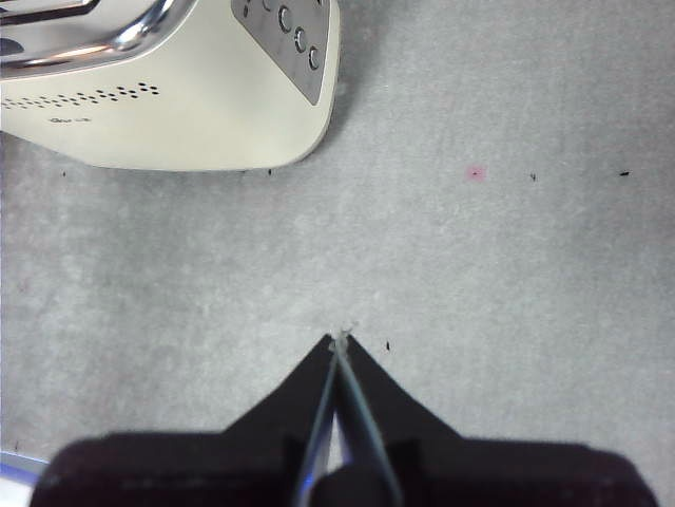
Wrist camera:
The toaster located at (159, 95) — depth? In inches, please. It's about 9.7 in away.
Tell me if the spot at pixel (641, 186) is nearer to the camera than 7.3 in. No
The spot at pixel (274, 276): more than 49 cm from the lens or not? No
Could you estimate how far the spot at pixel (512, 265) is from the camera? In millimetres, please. The depth is 314 mm.
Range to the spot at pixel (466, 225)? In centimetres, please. Around 32.7 cm.
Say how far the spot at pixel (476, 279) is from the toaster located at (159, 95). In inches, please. Somewhere around 8.7 in.
